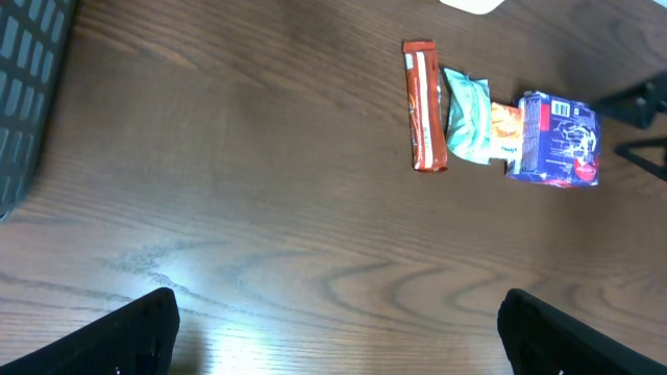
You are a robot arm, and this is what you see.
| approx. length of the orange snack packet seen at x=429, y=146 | 18 centimetres |
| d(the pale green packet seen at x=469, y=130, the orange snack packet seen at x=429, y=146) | 6 centimetres |
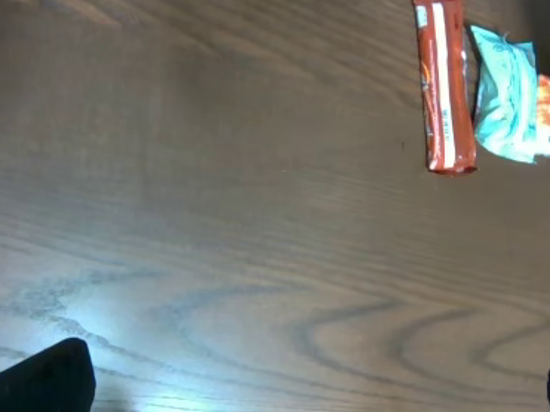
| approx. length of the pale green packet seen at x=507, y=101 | 11 centimetres |
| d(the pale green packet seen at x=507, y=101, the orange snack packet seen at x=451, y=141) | 7 centimetres |
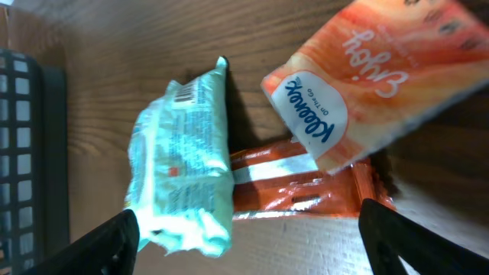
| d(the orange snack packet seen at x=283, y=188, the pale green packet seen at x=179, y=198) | 6 centimetres |
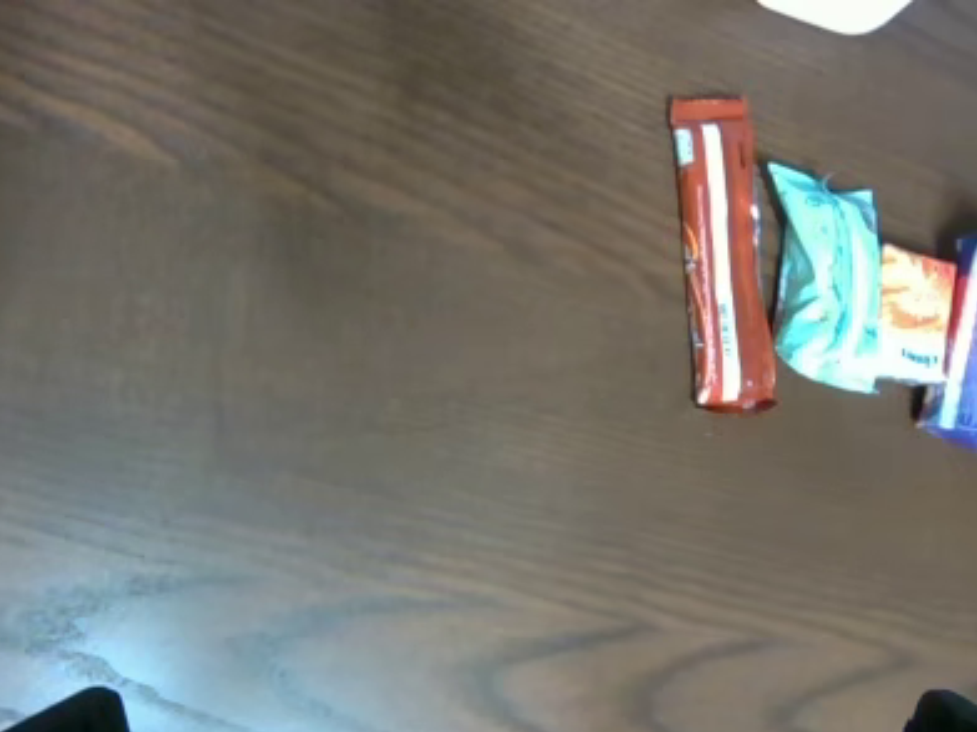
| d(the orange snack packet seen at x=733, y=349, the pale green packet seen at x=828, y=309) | 6 centimetres |
